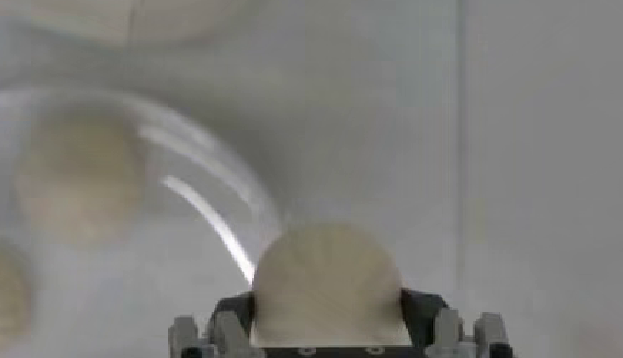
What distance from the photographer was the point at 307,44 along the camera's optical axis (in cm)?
41.6

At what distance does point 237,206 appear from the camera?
368 millimetres

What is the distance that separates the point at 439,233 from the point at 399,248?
0.045 meters

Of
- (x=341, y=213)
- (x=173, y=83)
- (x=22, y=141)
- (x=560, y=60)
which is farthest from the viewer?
(x=560, y=60)

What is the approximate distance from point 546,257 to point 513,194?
7.4cm

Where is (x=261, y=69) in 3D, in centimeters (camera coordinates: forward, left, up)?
(40.1, 4.2, 9.2)

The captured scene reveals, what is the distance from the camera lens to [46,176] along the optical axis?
33.1cm

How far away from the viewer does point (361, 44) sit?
432mm

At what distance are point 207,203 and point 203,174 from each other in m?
0.023

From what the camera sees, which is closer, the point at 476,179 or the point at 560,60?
the point at 476,179

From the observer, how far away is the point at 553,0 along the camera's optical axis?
1.648 ft

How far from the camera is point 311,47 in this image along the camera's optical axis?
1.367ft

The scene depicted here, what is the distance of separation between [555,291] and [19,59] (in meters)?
0.517

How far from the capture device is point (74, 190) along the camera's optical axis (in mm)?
338

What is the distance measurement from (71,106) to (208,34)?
0.398ft

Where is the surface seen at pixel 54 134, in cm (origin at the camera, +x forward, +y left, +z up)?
(33.0, 18.1, 3.1)

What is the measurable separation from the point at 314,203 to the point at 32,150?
21.7cm

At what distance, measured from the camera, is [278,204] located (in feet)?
1.294

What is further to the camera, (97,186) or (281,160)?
(281,160)

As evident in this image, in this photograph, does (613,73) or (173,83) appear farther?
(613,73)

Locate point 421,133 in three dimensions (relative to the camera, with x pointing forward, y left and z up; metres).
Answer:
(0.445, -0.103, 0.043)

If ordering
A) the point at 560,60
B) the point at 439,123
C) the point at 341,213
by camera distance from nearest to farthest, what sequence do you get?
the point at 341,213
the point at 439,123
the point at 560,60

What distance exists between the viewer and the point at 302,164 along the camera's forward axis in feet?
1.331
